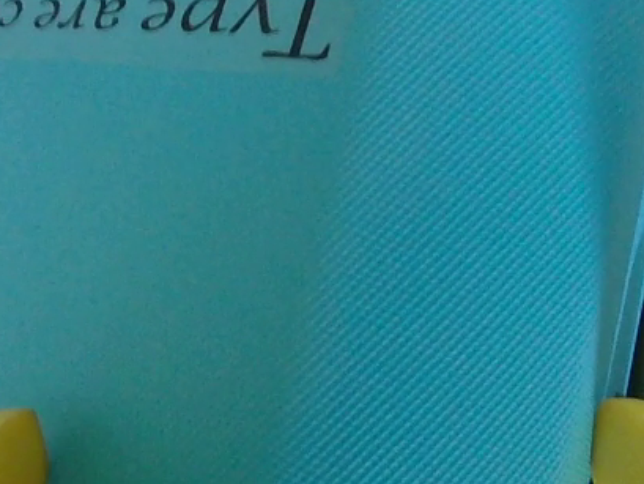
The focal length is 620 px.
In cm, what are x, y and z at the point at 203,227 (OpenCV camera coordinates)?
(-1.9, -0.2, 10.1)

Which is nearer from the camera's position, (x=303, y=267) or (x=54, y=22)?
(x=303, y=267)

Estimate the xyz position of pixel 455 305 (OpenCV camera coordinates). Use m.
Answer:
(0.019, 0.009, 0.089)

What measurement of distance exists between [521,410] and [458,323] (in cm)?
1.6

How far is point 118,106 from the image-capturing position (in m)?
0.114

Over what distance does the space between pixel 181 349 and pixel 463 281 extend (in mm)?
45

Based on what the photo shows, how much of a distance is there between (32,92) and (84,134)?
2.0 cm

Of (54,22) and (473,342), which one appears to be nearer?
(473,342)

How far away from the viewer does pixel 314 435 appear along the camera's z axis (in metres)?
0.087

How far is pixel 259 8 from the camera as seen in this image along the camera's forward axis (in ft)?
0.347

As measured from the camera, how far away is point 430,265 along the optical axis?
0.294ft

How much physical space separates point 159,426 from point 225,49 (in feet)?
0.210

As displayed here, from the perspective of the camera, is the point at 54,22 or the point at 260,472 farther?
the point at 54,22

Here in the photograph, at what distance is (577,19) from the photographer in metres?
0.097

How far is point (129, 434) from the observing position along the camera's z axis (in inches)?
3.88

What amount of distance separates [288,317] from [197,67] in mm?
49

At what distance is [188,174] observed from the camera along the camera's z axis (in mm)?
104

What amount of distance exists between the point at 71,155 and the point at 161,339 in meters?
0.043

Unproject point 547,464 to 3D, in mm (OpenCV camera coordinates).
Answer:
(32, 32, 91)

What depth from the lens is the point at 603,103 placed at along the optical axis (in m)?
0.096

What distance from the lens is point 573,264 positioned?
93 mm
